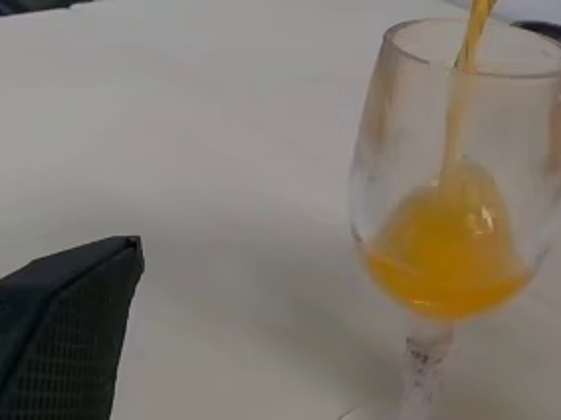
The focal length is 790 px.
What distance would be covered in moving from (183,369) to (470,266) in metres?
0.16

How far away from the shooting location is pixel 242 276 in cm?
40.8

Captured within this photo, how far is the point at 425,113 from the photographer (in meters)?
0.22

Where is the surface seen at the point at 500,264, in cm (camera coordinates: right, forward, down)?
(6.8, 24.1, 1.7)

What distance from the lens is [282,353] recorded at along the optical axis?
1.178ft

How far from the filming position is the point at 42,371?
0.240 feet

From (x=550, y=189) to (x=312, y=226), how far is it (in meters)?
0.22

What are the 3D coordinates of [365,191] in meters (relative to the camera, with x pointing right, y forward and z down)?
(0.027, 0.247, -0.006)

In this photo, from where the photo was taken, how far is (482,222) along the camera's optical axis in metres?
0.23

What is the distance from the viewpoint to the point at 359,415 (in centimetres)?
33.0

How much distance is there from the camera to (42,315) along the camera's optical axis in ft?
0.24

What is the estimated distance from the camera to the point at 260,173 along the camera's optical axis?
0.50 metres

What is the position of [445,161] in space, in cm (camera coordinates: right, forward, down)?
(4.8, 22.7, -1.4)

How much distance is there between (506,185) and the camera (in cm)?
22.9
